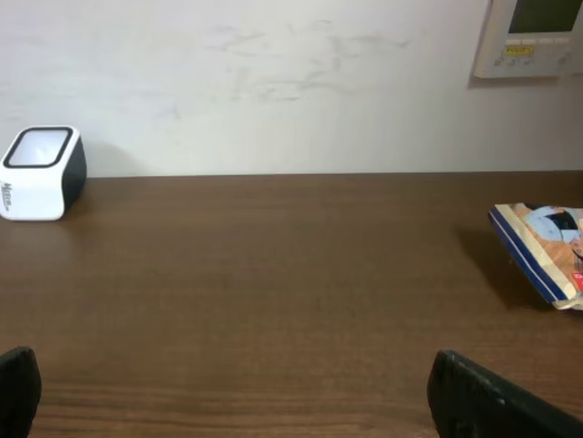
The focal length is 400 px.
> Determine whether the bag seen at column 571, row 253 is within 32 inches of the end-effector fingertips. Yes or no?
Yes
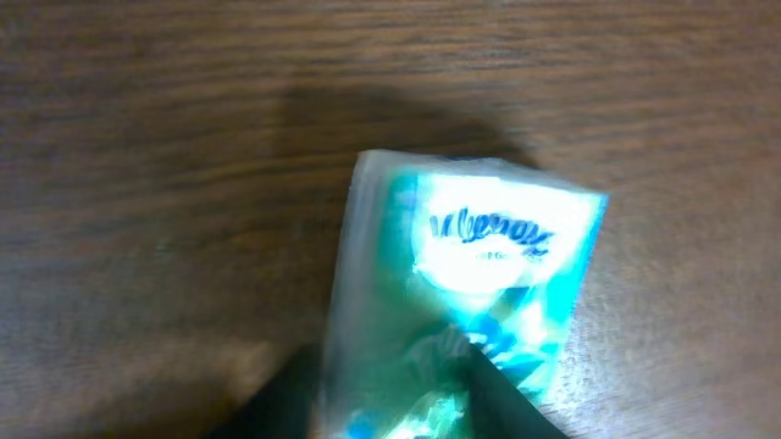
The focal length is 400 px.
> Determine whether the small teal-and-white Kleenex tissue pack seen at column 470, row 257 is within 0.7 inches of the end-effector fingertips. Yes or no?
No
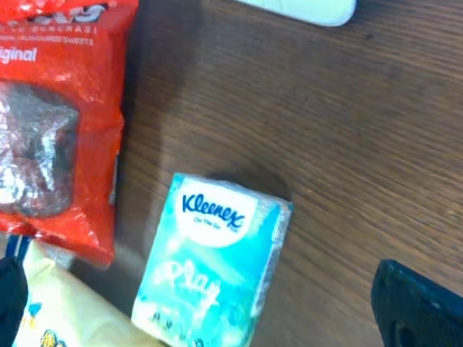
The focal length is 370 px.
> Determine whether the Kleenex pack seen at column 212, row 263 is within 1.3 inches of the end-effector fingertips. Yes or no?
No
